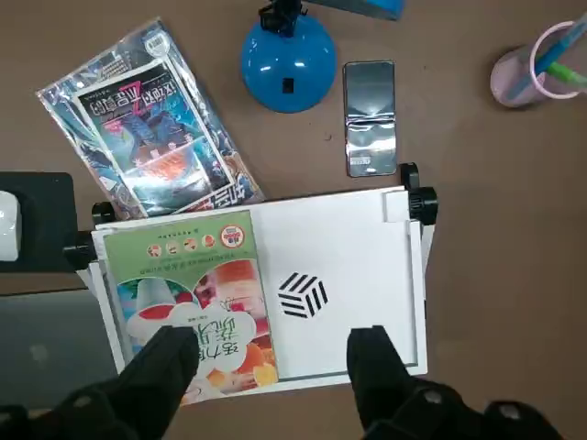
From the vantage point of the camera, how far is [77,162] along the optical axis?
0.545 metres

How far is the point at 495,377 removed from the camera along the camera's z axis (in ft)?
2.047

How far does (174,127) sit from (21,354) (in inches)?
18.41

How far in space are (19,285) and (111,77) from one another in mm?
375

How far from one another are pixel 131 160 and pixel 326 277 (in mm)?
323

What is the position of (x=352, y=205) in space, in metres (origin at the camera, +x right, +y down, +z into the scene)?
(0.071, -0.022, 0.447)

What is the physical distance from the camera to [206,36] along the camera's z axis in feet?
1.682

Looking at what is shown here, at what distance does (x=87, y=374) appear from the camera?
60.5 cm

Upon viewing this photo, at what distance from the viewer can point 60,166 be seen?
0.546 m

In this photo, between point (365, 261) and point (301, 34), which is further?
point (301, 34)

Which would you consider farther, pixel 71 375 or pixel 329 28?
pixel 71 375

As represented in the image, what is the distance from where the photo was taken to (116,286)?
454 mm

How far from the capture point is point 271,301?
47.2 centimetres

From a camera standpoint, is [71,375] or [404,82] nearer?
[404,82]

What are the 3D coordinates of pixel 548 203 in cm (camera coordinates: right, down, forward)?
(40.5, -3.2, 56.5)

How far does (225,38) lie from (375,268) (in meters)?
0.391

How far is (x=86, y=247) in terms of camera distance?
43.4 cm

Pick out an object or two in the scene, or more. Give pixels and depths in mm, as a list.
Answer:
- leaflets (155, 127): 514 mm
- small dark square (287, 85): 496 mm
- black phone (371, 116): 533 mm
